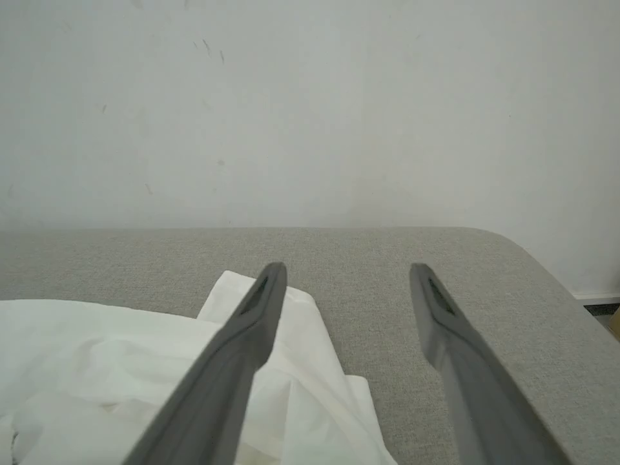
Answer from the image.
Input: From where this photo was taken, how far away is point 402,314?
Output: 0.298 m
Input: Depth to point 615,394, please.
Output: 0.210 m
Input: Find the depth of point 407,42.
Output: 0.440 m
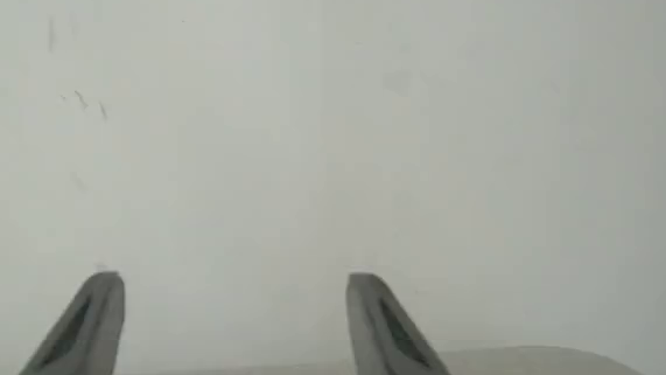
Input: From where this photo was taken, how far away is point 443,57?
Output: 0.538 m
Input: Depth to point 495,238, please.
Output: 0.584 m
Input: Find the depth of point 574,209.
Output: 0.590 m
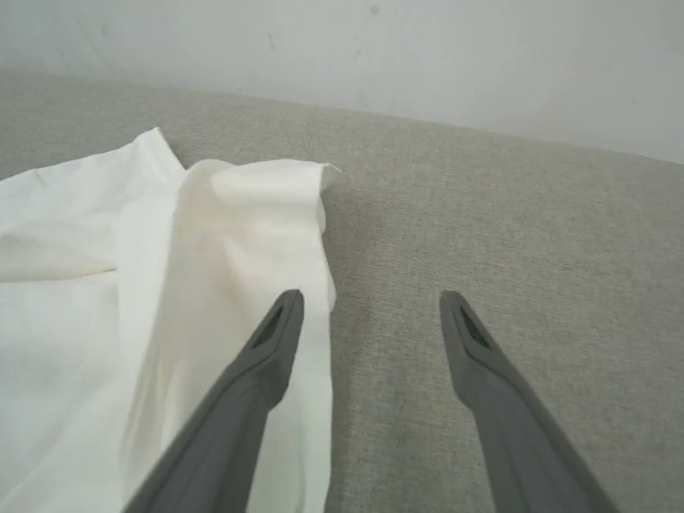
Input: From where this photo was taken, how far away is point 643,455?
Output: 0.139 m
Input: Depth to point 14,274, please.
Output: 0.198 m
Input: Find the depth of point 558,69.
Output: 0.377 m
